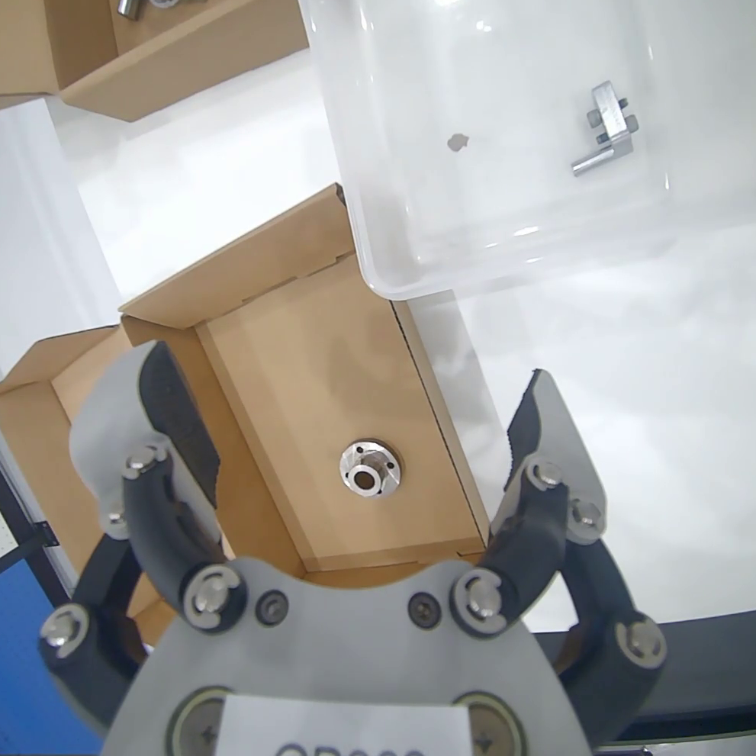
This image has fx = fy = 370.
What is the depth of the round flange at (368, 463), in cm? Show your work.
True size ≈ 4.8 cm
Edge pixels: (362, 439), (377, 496)
Size in the image = √((377 − 362)² + (496 − 439)²) = 59 px
Depth = focal length × true size ÷ size in the image = 370 × 4.8 ÷ 59 = 30.1 cm
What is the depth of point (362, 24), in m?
0.244
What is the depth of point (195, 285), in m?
0.264
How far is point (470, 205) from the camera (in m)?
0.252
